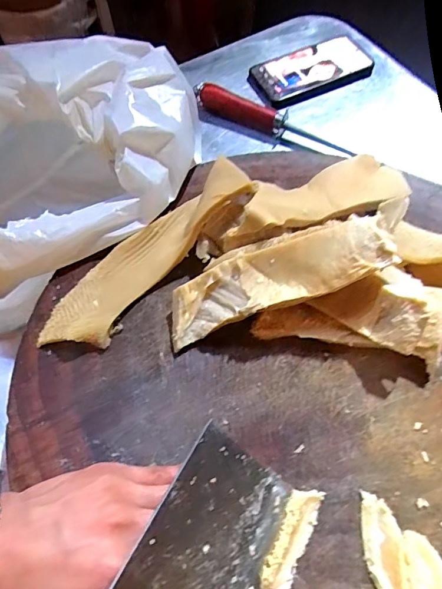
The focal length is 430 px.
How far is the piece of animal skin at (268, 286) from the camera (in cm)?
33.4
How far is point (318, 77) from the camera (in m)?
0.59
